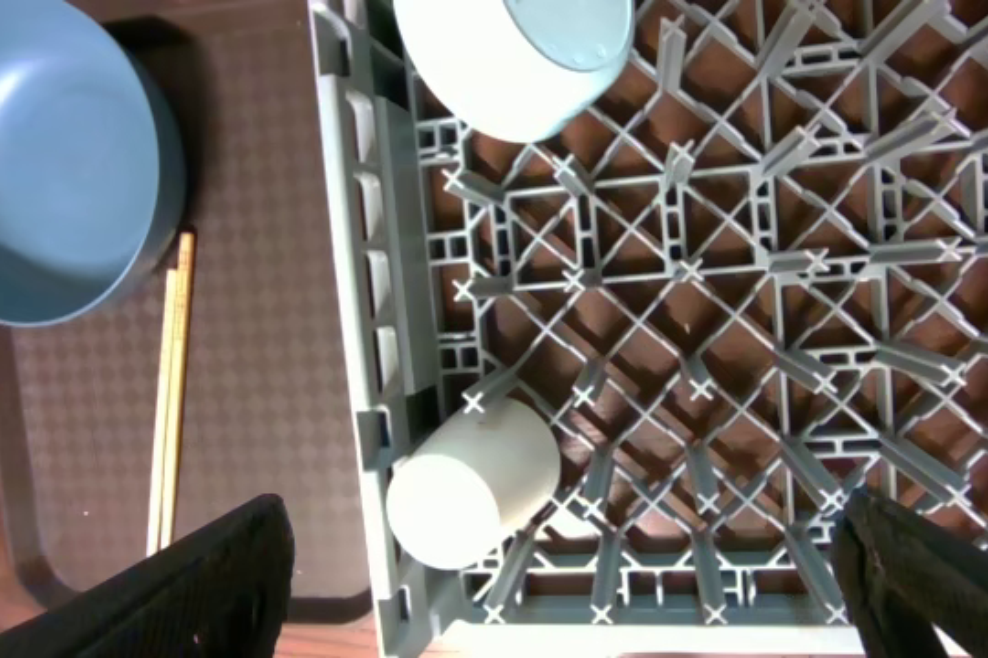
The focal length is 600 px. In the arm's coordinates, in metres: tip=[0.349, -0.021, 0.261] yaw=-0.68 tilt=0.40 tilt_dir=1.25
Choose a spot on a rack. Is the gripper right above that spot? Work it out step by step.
Rack: pixel (743, 329)
Spot straight below the gripper: (621, 361)
Offset right in the picture ≈ 0.070 m
Offset up in the picture ≈ 0.020 m
Picture right, in the arm's axes = (cos(yaw), sin(yaw)) = (cos(-0.68), sin(-0.68)) = (0.778, -0.629)
Picture up, in the arm's axes = (-sin(yaw), cos(yaw)) = (0.629, 0.778)
Move = offset right × picture right + offset up × picture up = 0.070 × (0.778, -0.629) + 0.020 × (0.629, 0.778) = (0.067, -0.028) m
Goal = tip + move = (0.349, -0.021) + (0.067, -0.028) = (0.416, -0.049) m
Distance to move = √(0.067² + (-0.028)²) = 0.073 m
Lined up (within 0.02 m)? 0.073 ≥ 0.02, so no
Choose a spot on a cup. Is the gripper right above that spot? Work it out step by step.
Cup: pixel (472, 485)
Spot straight below the gripper: (621, 361)
Offset right in the picture ≈ -0.064 m
Offset up in the picture ≈ -0.049 m
Picture right, in the arm's axes = (cos(yaw), sin(yaw)) = (cos(-0.68), sin(-0.68)) = (0.778, -0.629)
Picture up, in the arm's axes = (-sin(yaw), cos(yaw)) = (0.629, 0.778)
Move = offset right × picture right + offset up × picture up = -0.064 × (0.778, -0.629) + (-0.049) × (0.629, 0.778) = (-0.081, 0.002) m
Goal = tip + move = (0.349, -0.021) + (-0.081, 0.002) = (0.268, -0.019) m
Distance to move = √((-0.081)² + 0.002²) = 0.081 m
Lined up (within 0.02 m)? 0.081 ≥ 0.02, so no
